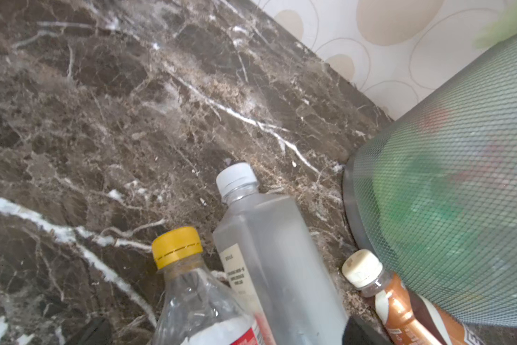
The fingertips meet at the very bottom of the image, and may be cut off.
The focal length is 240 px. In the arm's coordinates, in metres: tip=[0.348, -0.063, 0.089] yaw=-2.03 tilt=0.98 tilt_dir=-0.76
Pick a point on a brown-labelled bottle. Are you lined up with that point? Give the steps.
Brown-labelled bottle: pixel (439, 344)
Going straight down, the gripper lands at: (201, 331)
Offset right in the image ≈ 0.202 m
Offset up in the image ≈ -0.013 m
Image right, in the arm's axes = (cos(yaw), sin(yaw)) = (cos(-2.03), sin(-2.03)) = (-0.443, -0.896)
Image up, in the arm's axes = (-sin(yaw), cos(yaw)) = (0.896, -0.443)
Move = offset right · image right + offset up · image up = 0.202 · (-0.443, -0.896) + (-0.013) · (0.896, -0.443) = (-0.101, -0.175) m
Goal = tip + move = (0.348, -0.063) + (-0.101, -0.175) = (0.247, -0.238) m
Length of the move = √((-0.101)² + (-0.175)²) = 0.202 m
Lined up (within 0.02 m)? 0.202 ≥ 0.02, so no
